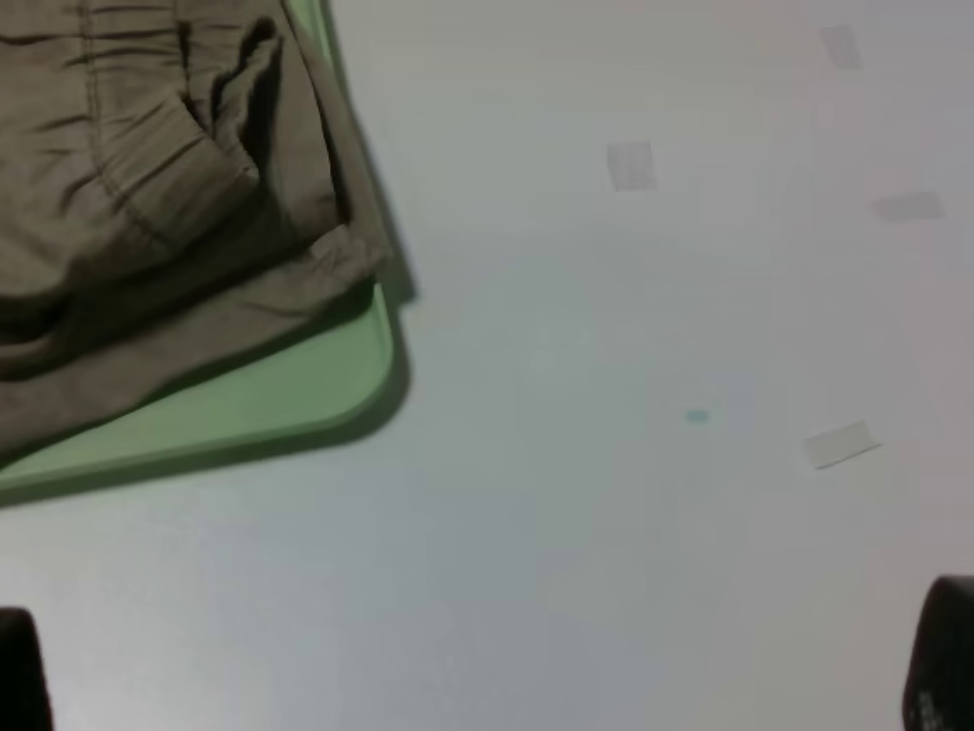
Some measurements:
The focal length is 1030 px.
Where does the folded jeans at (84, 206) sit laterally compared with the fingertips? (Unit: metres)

left 0.136 m

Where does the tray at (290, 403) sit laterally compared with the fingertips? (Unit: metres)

left 0.059 m

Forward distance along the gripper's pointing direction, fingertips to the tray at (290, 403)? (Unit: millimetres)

approximately 278 mm

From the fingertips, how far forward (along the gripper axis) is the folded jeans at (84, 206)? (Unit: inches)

approximately 11.8 in

